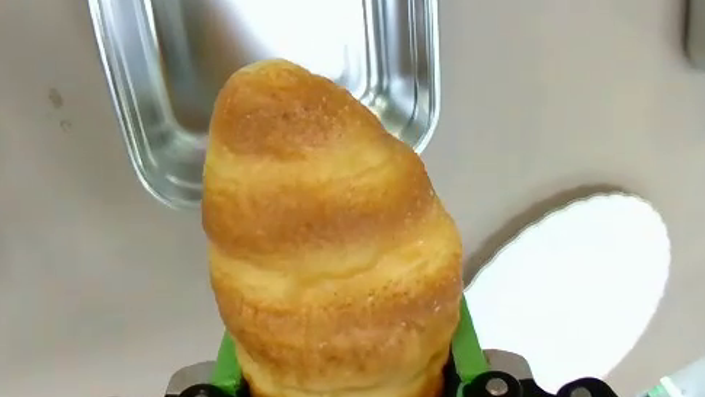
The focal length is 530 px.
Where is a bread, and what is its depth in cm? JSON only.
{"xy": [326, 263], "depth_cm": 9.7}
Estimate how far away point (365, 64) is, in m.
0.256
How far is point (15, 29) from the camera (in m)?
0.213
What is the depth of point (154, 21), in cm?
22.5
